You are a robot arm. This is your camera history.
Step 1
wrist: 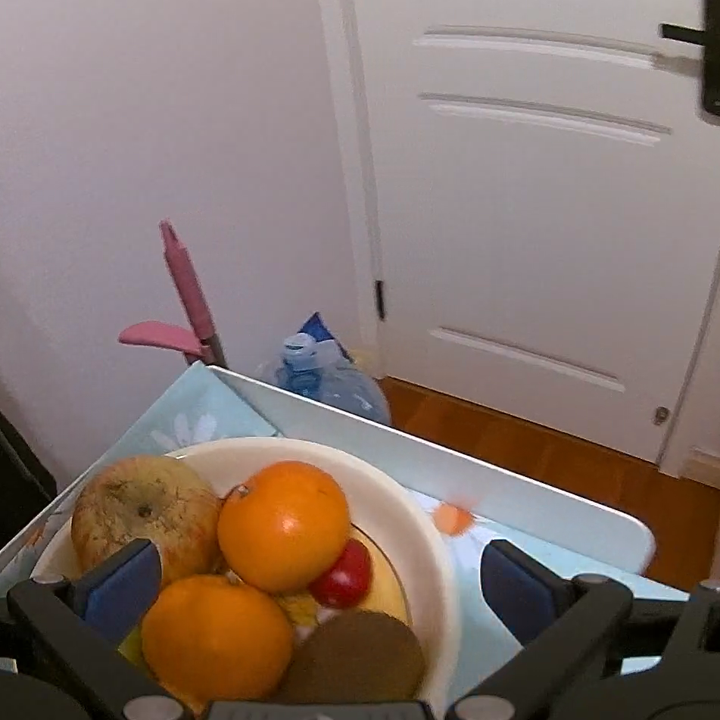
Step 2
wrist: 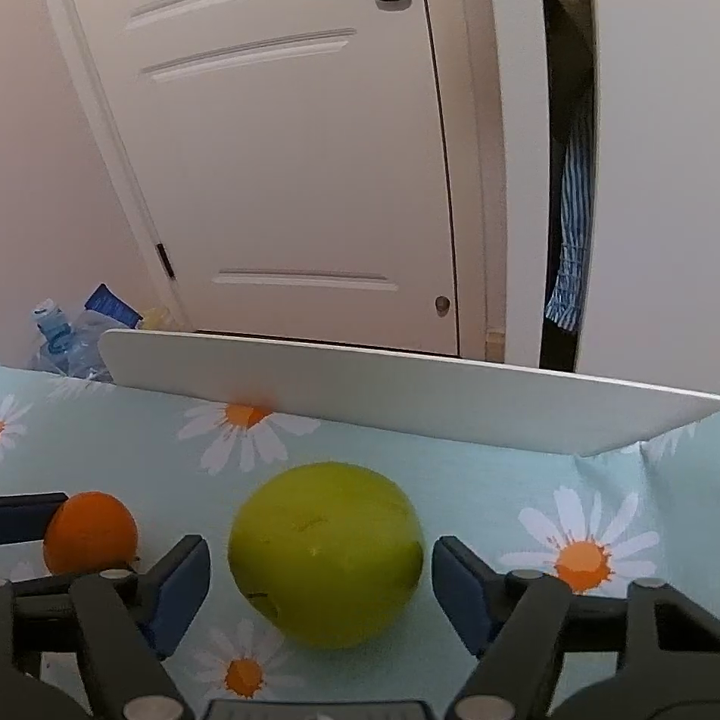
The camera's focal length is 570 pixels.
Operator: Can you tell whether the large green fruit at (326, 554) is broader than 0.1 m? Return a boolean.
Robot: False
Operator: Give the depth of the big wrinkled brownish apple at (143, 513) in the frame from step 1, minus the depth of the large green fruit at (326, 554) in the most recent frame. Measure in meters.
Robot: 0.099
